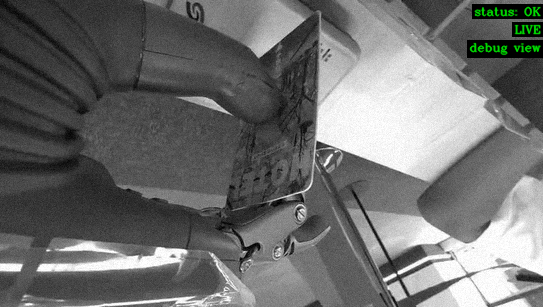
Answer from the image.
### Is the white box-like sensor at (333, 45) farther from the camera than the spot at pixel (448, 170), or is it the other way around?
The spot at pixel (448, 170)

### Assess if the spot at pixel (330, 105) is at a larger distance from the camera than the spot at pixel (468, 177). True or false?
False

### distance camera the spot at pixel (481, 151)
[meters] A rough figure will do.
0.45 m

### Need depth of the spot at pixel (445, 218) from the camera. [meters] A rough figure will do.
0.50 m

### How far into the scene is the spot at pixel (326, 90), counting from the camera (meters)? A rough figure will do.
0.22 m

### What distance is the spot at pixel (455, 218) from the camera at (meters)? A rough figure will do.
0.49 m

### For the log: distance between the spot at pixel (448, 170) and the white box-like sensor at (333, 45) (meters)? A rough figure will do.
0.42 m

